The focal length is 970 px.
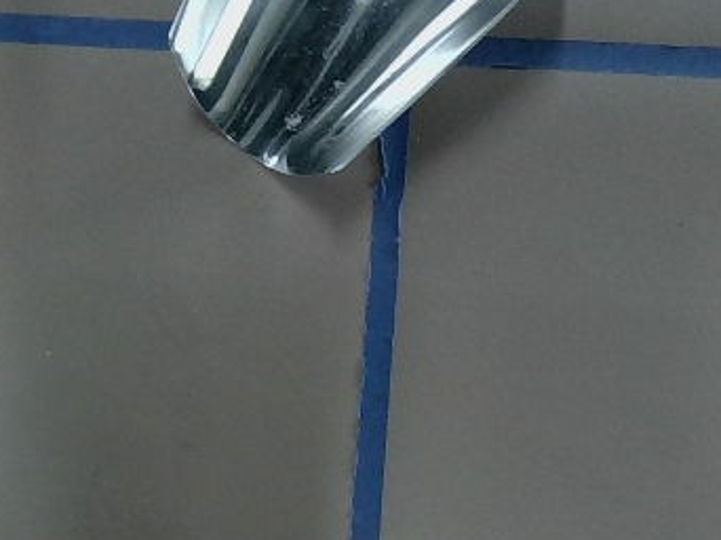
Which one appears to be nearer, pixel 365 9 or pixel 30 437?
pixel 365 9

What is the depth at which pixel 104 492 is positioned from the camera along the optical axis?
0.333 m

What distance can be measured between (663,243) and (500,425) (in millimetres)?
80

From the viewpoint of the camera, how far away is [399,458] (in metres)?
0.325

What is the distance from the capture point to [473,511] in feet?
1.058

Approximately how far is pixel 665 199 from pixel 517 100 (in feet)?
0.191

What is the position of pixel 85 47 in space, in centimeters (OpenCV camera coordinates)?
(-9.4, -7.6, 33.5)

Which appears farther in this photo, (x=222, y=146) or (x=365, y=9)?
(x=222, y=146)

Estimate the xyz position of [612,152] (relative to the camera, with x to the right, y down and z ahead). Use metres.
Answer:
(0.083, -0.038, 0.321)

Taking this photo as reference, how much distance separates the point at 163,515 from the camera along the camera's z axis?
1.085 ft

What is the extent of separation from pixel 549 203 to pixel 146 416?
153 millimetres

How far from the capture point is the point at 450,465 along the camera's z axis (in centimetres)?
32.3

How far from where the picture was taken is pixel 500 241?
0.323m

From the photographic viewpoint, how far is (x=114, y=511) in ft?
1.090

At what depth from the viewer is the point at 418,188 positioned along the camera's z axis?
325 millimetres

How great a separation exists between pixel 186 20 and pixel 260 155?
49mm

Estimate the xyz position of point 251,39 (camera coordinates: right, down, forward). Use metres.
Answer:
(-0.035, -0.074, 0.314)

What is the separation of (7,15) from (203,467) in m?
0.170

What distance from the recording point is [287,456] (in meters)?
0.328

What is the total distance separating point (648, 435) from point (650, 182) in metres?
0.083
